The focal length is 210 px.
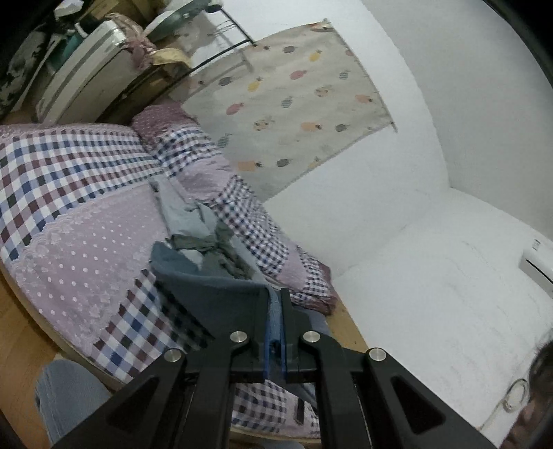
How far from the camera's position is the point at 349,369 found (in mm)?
64

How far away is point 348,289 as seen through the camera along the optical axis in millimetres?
1882

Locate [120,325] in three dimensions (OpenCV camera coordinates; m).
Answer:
(-0.318, 0.181, 0.335)

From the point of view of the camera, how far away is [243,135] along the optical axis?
145.7 centimetres

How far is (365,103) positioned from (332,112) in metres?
0.35

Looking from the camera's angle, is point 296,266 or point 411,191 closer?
point 296,266

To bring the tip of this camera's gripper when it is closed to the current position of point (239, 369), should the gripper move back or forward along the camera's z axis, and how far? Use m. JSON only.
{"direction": "back", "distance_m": 0.064}

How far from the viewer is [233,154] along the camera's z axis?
1.51 metres

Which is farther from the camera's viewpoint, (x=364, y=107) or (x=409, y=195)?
(x=409, y=195)

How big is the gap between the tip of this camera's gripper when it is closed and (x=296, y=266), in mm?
1369

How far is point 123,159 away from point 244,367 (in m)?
0.87

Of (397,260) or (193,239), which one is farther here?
(397,260)

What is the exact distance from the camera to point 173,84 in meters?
1.08

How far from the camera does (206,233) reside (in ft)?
3.02

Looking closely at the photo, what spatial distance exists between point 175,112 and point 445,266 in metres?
2.29

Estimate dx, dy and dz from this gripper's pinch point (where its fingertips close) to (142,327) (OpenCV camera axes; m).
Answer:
(-0.289, 0.163, 0.250)

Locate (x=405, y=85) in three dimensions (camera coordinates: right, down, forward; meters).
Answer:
(1.303, -1.505, 1.357)

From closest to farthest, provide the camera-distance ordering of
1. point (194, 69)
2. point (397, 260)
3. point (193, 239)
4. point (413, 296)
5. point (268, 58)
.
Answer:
point (193, 239) → point (194, 69) → point (268, 58) → point (413, 296) → point (397, 260)

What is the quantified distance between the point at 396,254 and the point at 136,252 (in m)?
2.07

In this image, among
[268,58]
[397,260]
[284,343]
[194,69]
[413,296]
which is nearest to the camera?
[284,343]

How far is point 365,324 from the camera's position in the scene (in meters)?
1.51

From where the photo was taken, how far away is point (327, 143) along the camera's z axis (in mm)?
1561

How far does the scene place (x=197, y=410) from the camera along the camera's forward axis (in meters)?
0.04

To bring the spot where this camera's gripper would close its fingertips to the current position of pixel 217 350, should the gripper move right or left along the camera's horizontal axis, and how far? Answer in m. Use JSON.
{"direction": "left", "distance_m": 0.021}

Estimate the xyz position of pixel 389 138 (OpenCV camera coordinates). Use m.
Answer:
(1.070, -0.929, 1.580)

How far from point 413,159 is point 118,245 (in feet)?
7.68

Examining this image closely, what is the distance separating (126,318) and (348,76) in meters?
2.06
